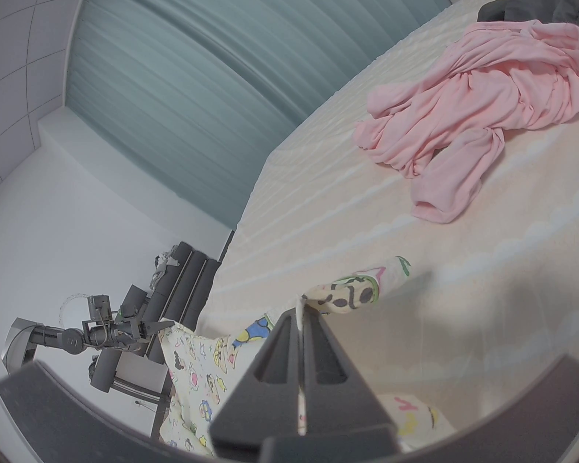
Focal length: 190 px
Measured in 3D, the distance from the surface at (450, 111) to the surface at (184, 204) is 93.0 inches.
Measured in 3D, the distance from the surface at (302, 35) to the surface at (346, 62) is 12.7 inches.
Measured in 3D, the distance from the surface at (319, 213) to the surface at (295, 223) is 2.7 inches.
